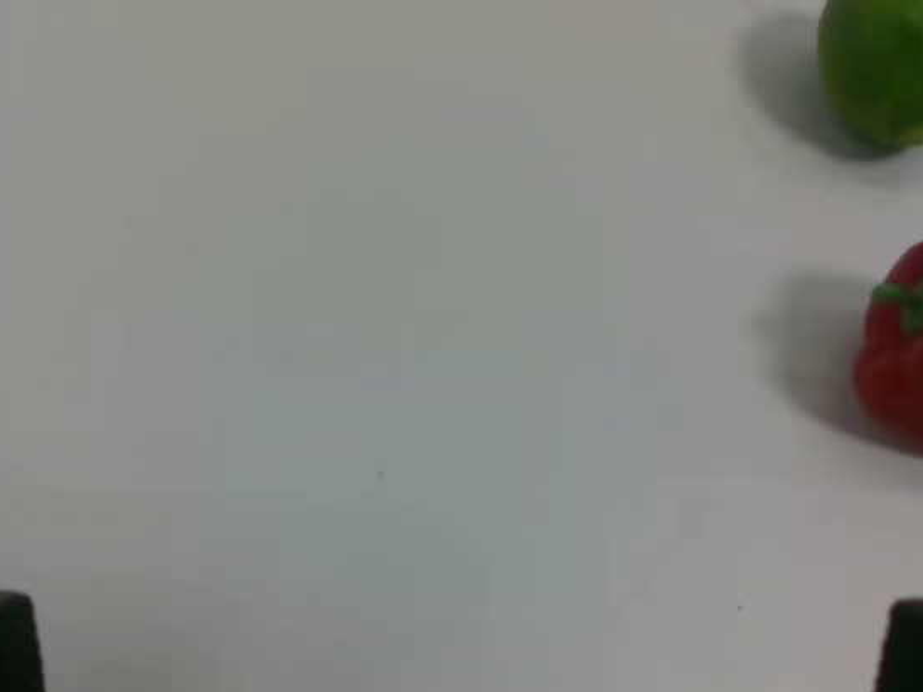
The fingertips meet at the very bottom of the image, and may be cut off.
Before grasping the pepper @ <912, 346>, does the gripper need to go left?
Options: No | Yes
No
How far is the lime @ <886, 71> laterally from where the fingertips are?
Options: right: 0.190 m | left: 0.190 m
right: 0.190 m
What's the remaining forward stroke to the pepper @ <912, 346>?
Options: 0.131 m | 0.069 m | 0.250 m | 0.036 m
0.250 m
